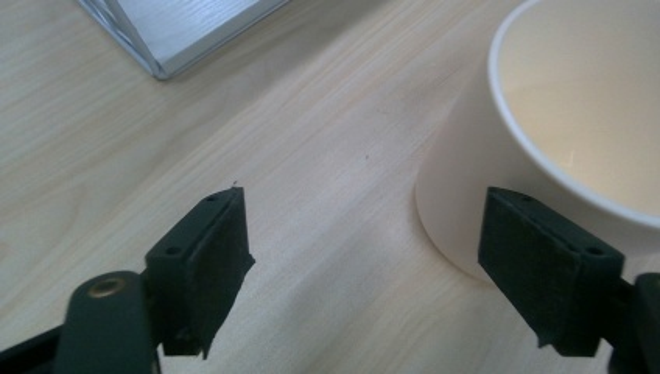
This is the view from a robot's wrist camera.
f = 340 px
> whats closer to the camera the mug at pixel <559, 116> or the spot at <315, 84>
mug at pixel <559, 116>
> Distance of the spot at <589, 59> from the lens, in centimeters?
13.0
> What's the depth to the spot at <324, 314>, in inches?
6.2
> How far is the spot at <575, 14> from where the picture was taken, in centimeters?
11.6
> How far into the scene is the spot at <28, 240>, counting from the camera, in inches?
6.6
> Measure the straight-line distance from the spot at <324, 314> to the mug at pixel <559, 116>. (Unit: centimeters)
14.1
